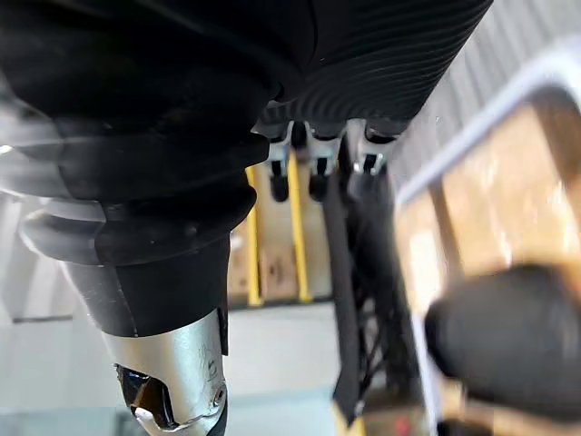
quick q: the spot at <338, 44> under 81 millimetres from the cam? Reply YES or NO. YES
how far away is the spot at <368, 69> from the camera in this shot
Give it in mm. 67 millimetres
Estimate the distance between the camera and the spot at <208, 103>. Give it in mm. 48 millimetres
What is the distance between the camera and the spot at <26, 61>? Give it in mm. 36 millimetres
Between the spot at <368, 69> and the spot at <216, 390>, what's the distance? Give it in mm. 93 millimetres
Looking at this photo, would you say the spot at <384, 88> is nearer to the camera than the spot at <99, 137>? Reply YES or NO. NO
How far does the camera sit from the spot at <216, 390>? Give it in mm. 76 millimetres
